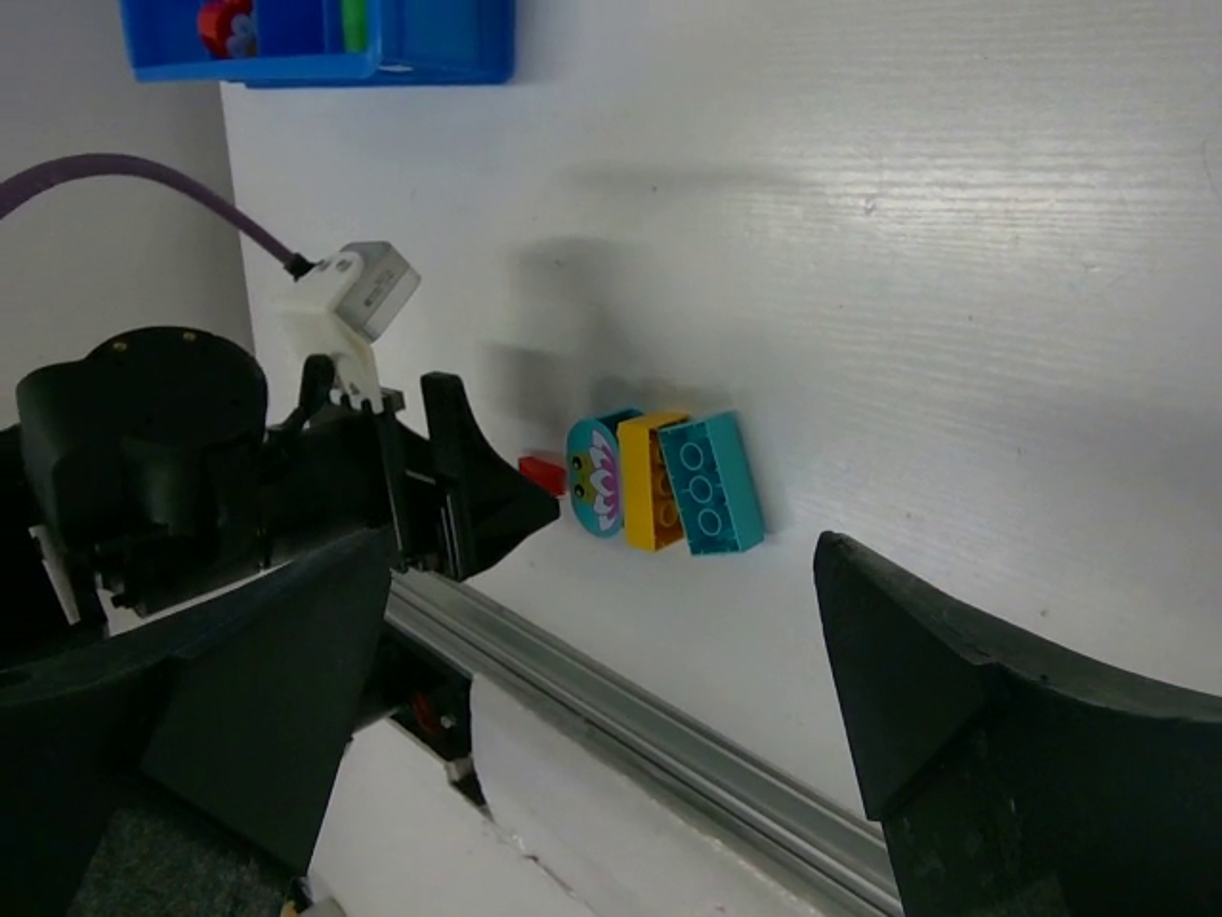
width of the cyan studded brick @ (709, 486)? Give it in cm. Around 3.8 centimetres
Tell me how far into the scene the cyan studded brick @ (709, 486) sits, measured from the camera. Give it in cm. Around 34.9 centimetres
